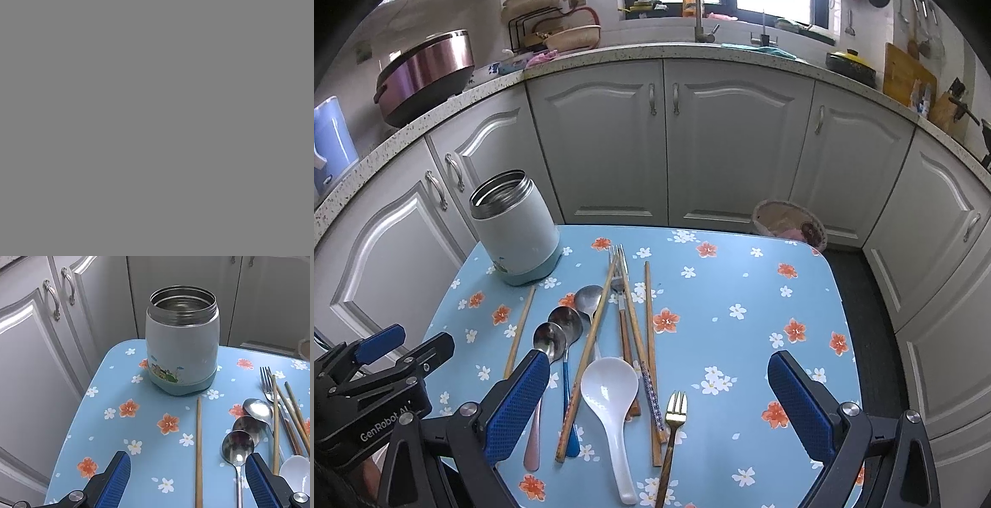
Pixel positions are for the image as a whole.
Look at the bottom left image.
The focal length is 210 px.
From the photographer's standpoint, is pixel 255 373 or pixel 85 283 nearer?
pixel 255 373

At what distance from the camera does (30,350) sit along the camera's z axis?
1.247 feet

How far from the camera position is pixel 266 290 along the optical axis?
70.8 centimetres

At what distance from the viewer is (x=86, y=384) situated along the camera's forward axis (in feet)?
2.091

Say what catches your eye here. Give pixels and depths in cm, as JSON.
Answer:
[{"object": "open steel-lined food jar", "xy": [183, 342], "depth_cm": 23.3}]

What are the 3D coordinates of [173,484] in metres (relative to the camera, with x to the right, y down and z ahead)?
(0.019, 0.117, 0.215)

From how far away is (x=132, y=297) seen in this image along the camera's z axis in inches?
35.67

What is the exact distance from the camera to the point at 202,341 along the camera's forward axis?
0.236m

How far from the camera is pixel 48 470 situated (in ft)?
1.465

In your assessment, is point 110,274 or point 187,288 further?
point 110,274

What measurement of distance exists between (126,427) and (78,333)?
395 millimetres

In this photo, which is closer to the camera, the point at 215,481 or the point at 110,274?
the point at 215,481

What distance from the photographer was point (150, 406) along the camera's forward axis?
0.959 ft

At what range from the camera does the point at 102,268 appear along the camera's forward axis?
60.5cm

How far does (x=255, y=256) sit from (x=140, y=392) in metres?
0.701

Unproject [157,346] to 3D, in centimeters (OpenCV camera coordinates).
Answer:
(0.2, -4.4, 25.1)

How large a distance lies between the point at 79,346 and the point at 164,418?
0.406 m

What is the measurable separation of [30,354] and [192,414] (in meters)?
0.354
